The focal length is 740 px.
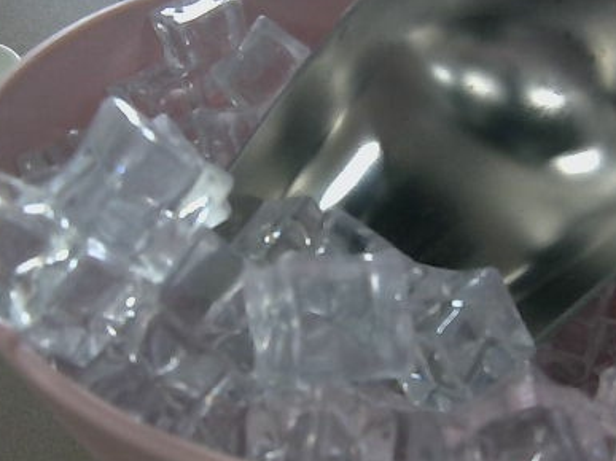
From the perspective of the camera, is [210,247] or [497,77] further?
[497,77]

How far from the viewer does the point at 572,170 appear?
18.2 centimetres

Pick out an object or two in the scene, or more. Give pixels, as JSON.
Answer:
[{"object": "ice", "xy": [312, 328]}]

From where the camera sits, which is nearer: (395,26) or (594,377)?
(594,377)

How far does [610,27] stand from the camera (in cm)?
18.8

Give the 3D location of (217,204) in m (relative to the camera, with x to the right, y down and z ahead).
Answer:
(-0.022, -0.006, 0.186)

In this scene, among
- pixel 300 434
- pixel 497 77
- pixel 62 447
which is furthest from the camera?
pixel 62 447

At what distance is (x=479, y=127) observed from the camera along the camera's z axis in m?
0.19

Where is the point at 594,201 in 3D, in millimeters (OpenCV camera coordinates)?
(71, -7, 179)

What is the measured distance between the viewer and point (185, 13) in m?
0.22

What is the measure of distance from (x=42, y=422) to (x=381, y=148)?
0.13 m

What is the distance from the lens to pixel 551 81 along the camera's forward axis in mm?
188

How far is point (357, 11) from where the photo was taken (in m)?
0.20

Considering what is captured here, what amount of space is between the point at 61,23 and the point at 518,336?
319 mm

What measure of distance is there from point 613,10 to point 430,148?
0.198ft

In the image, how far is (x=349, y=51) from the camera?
202mm

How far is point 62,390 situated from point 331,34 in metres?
0.12

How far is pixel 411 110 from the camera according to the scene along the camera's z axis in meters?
0.19
